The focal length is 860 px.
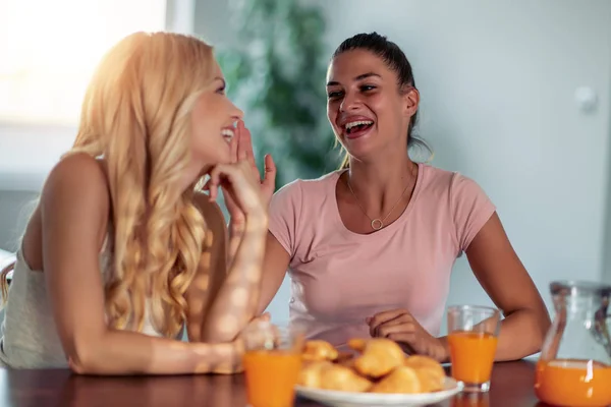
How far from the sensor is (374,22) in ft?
12.5

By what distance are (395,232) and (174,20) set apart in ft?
6.58

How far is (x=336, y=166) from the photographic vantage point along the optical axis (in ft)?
12.1

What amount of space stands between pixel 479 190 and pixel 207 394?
107cm

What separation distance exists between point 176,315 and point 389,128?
0.79 meters

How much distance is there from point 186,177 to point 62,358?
409 millimetres

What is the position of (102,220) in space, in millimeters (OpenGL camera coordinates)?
(-346, -29, -1460)

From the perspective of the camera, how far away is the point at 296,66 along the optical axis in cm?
365

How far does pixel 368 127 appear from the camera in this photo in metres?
2.12

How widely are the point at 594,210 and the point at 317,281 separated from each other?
1.85m

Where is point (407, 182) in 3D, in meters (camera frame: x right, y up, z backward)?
(0.26, 0.05, -2.17)

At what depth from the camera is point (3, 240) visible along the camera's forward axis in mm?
3246

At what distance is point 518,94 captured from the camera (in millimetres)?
3594

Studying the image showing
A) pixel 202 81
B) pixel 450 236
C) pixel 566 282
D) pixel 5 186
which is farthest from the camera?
pixel 5 186

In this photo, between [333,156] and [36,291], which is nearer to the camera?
[36,291]

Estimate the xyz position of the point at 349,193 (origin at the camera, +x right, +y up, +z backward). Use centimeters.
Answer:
(11, 2, -219)

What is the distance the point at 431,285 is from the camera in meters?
2.03

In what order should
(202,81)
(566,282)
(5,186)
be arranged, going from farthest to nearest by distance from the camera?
(5,186), (202,81), (566,282)

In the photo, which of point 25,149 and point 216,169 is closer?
point 216,169

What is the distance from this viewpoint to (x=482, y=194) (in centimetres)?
206

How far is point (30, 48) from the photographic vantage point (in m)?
3.49

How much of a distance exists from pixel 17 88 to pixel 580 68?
2.31m

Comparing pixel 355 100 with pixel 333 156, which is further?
pixel 333 156
